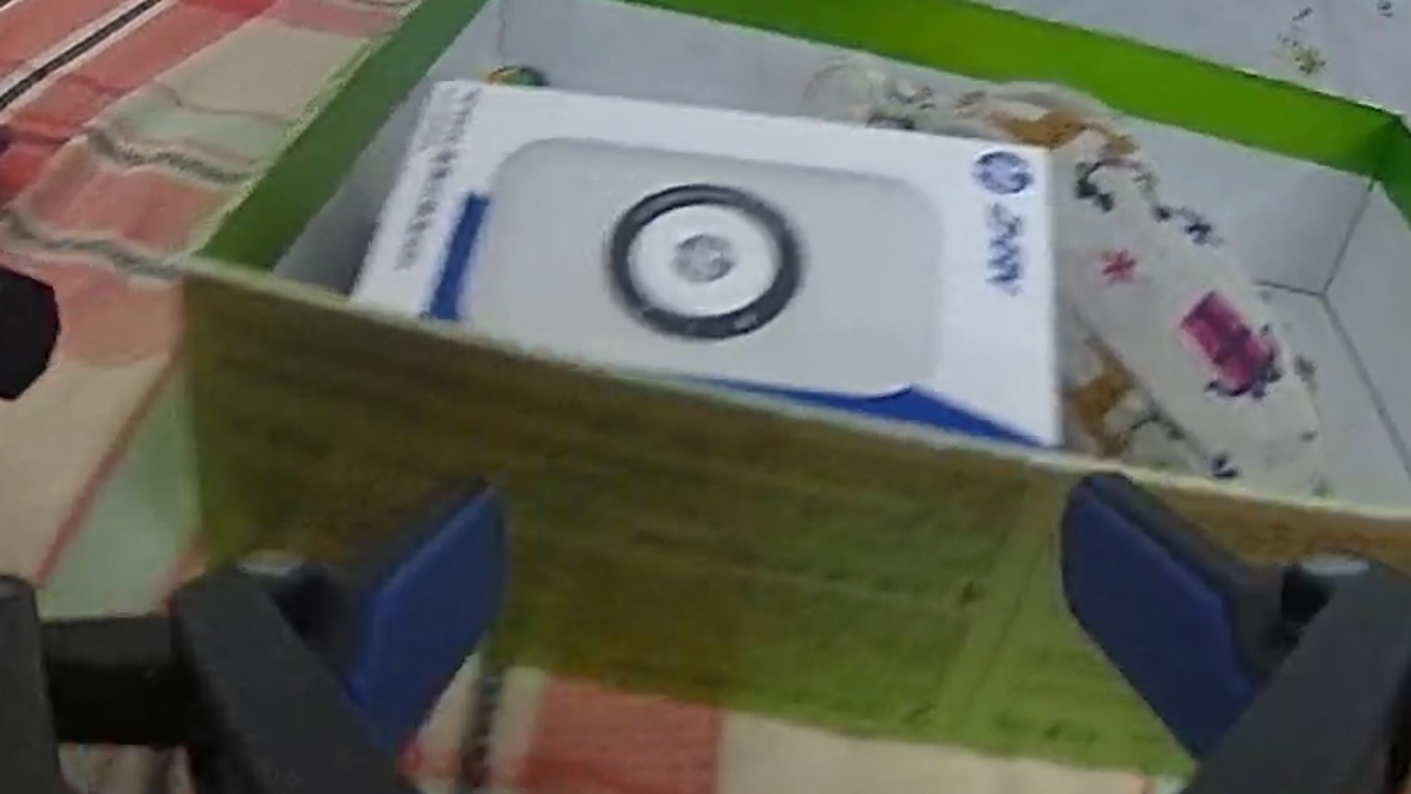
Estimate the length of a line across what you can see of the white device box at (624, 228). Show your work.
Real span ≈ 11.1 cm
Edges: (390, 189), (1052, 300)
Span in pixels = √((1052 − 390)² + (300 − 189)²) = 671 px
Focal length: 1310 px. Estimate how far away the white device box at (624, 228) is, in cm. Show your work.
Depth = focal length × real span / span in pixels = 1310 × 11.1 / 671 = 21.7 cm
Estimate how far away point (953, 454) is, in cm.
18.0
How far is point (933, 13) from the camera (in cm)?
35.7
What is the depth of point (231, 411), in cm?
18.5
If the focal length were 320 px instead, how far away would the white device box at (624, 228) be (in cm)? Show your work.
Depth = focal length × real span / span in pixels = 320 × 11.1 / 671 = 5.3 cm
